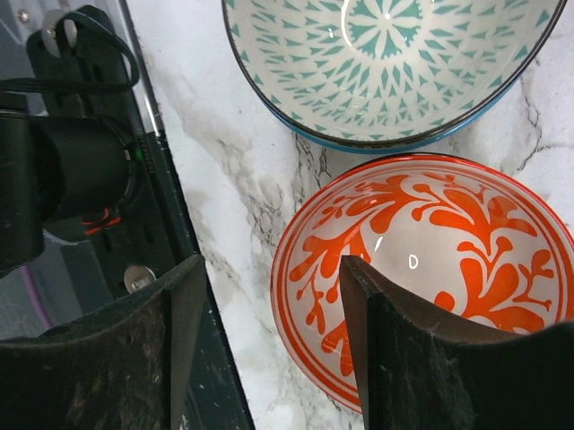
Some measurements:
Q: Need the left-right offset of the teal-green bowl seen at (x=386, y=63) wrt the fingertips. Roughly is fine. Say it as you would aloud.
A: Fifty-four millimetres right.
Q: From the wrist camera view, is the orange-red bowl seen at (x=448, y=242) on the gripper's left side?
A: No.
Q: Along the approach vector, what's the offset from the TCP to the orange-red bowl seen at (x=448, y=242)? Roughly is fine. Say it as you would aloud.
A: Fifteen millimetres.
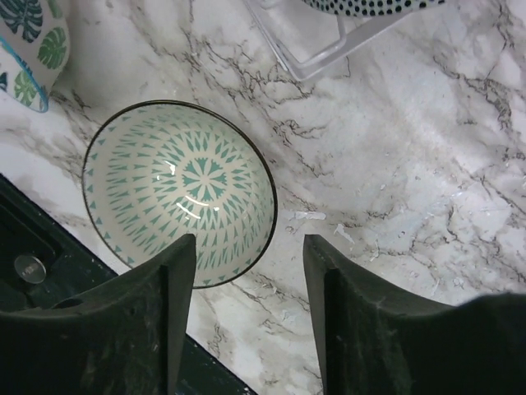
Q: Need the left-right offset of the teal bowl seen at (x=181, y=193) wrt the fingertips. Roughly is fine. Say it as you would aloud.
A: Fifty-three millimetres left.
Q: Along the approach vector, what's the offset from the TCP to the teal bowl seen at (x=181, y=193)? Roughly is fine. Say it as you would aloud.
A: Seventy-three millimetres.
